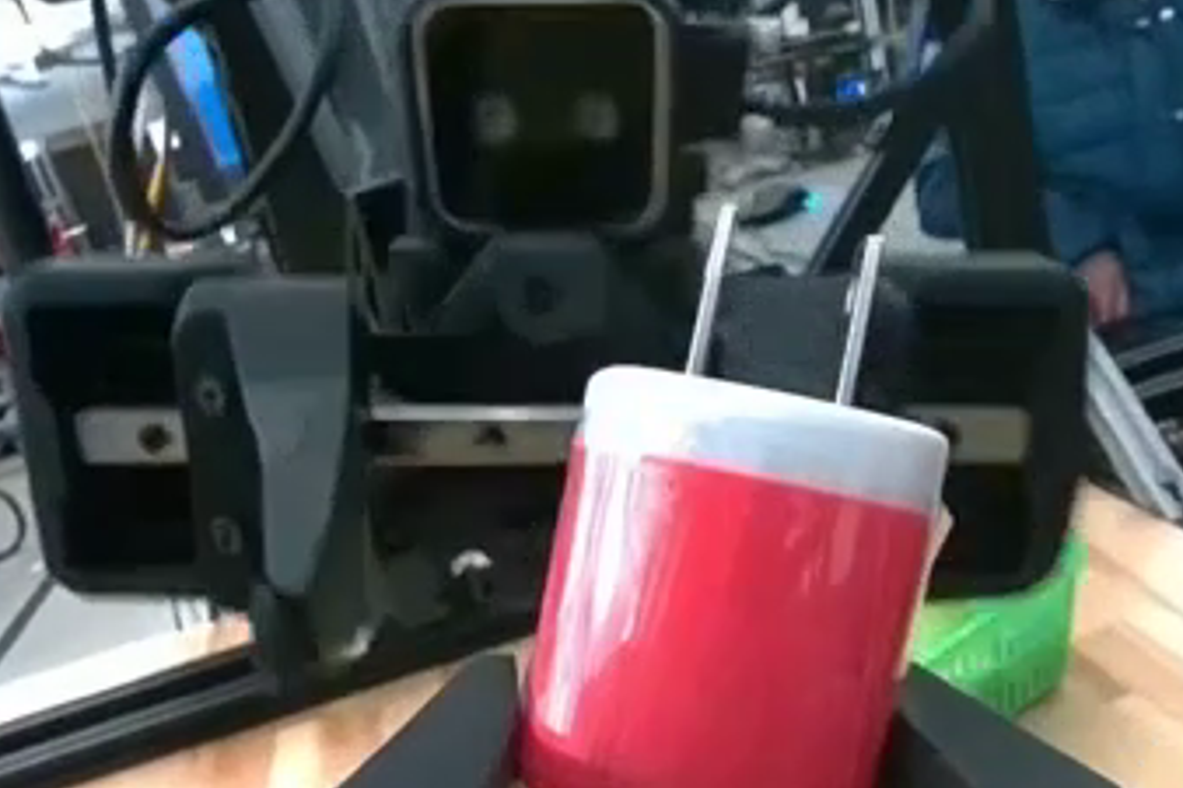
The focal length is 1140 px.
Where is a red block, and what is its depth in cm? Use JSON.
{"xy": [733, 607], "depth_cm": 8.1}
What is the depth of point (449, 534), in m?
0.22
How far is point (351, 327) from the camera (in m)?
0.18
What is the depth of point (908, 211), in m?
0.64
